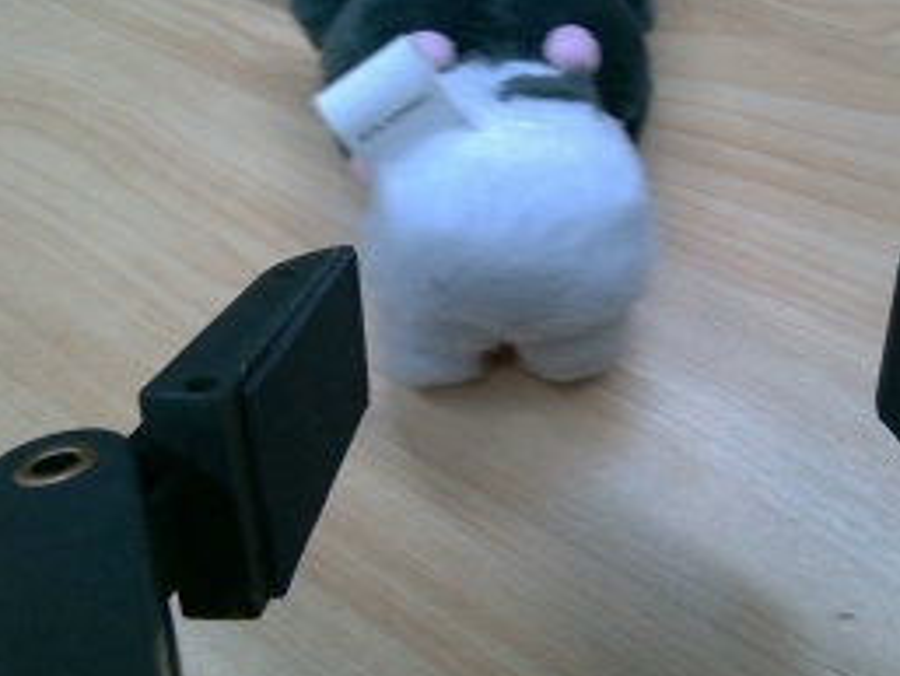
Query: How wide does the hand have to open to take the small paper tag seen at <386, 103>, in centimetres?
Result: 1.7 cm.
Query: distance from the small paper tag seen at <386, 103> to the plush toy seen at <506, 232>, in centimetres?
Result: 2.6 cm.
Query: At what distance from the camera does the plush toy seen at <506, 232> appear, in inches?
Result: 4.6 in.
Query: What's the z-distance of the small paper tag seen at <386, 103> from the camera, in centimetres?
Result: 11.3 cm.
